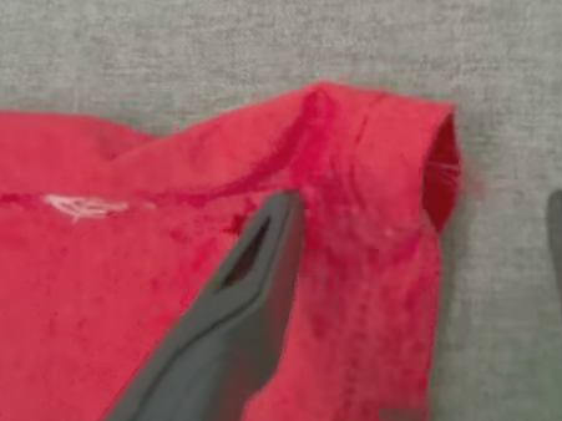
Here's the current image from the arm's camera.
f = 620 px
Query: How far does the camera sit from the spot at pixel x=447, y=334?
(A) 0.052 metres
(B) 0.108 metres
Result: B
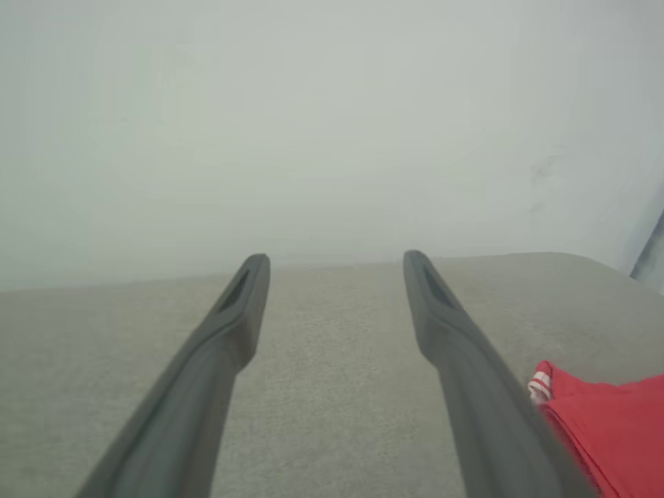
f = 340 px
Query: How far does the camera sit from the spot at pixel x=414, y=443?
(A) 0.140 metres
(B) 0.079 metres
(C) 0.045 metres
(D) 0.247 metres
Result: D
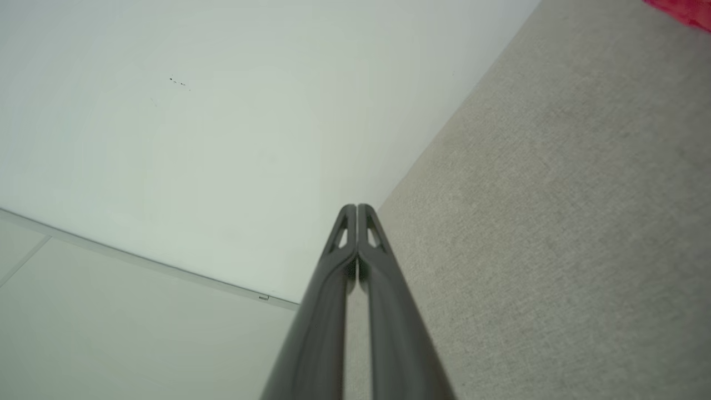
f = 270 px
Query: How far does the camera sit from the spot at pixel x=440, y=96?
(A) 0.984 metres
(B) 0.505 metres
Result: B
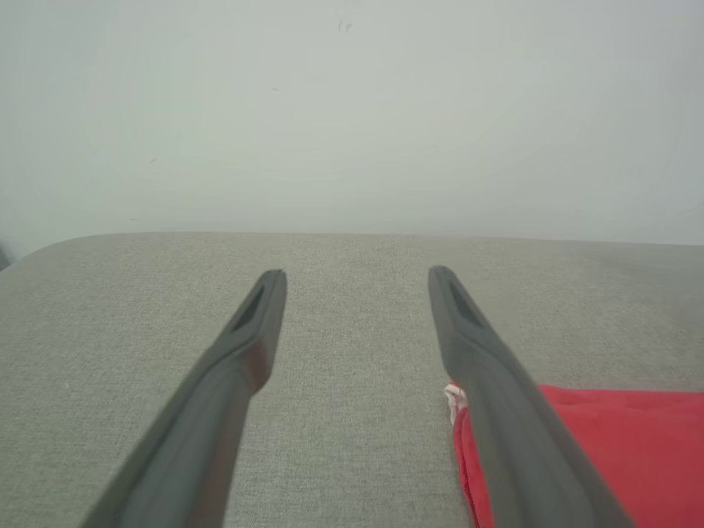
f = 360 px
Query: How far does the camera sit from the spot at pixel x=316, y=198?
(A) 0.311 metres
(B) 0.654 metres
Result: B
